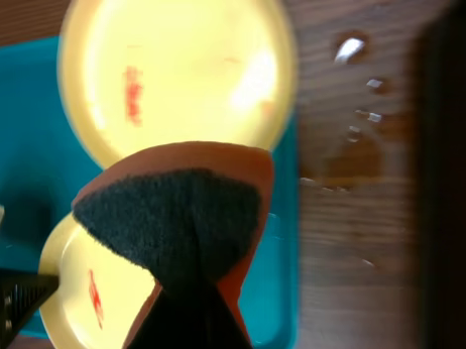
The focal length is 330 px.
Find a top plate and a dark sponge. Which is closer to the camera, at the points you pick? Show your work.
Top plate: at (179, 70), depth ≈ 26.0 cm
Dark sponge: at (175, 218), depth ≈ 8.1 cm
Comparison: 8.1 < 26.0
Closer to the camera: dark sponge
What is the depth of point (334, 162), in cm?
24.7
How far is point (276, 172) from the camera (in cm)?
25.7
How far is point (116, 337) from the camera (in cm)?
31.6
